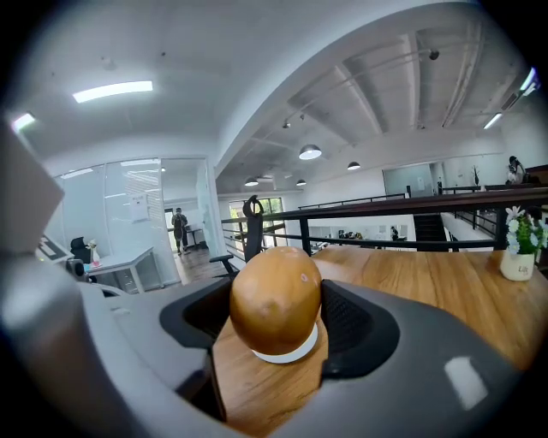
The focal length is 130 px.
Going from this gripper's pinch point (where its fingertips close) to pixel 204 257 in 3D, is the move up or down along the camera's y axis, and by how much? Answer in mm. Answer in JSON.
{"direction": "down", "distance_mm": 1156}

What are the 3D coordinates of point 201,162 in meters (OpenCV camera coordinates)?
(-1.702, -1.257, 2.607)

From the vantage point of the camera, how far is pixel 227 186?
5.51m

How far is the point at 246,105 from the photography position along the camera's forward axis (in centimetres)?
138.2

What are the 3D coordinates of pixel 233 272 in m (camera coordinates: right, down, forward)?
(-0.433, 0.577, 1.227)

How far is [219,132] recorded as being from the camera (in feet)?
7.48

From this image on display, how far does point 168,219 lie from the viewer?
395.6cm

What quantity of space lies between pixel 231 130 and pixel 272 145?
3053 mm

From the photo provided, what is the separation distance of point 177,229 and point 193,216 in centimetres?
76.3

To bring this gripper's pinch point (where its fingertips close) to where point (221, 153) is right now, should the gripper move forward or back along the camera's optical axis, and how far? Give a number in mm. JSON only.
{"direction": "forward", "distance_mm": 2138}

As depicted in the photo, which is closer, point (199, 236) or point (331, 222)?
point (199, 236)

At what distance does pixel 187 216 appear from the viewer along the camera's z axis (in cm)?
440.6

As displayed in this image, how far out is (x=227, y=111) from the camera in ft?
6.21

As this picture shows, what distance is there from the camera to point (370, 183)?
4.82 metres

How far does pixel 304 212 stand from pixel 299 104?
3185mm

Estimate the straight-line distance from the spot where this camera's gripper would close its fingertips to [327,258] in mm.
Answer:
564

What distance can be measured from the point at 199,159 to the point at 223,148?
75.6 cm

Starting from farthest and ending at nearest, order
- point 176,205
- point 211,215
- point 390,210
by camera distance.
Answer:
1. point 176,205
2. point 211,215
3. point 390,210

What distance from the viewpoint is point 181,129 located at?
2.05 meters

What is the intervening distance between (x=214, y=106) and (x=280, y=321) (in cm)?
376.1

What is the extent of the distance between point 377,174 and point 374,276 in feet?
20.07

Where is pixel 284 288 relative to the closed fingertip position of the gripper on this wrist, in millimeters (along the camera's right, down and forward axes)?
(13, -9, -35)

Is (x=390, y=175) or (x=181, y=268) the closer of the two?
(x=181, y=268)

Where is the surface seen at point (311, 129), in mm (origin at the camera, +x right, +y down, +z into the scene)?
(1185, -2883, 3713)

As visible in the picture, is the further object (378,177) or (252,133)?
(378,177)

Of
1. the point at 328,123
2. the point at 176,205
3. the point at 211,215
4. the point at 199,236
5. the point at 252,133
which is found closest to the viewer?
the point at 252,133

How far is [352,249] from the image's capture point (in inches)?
24.42
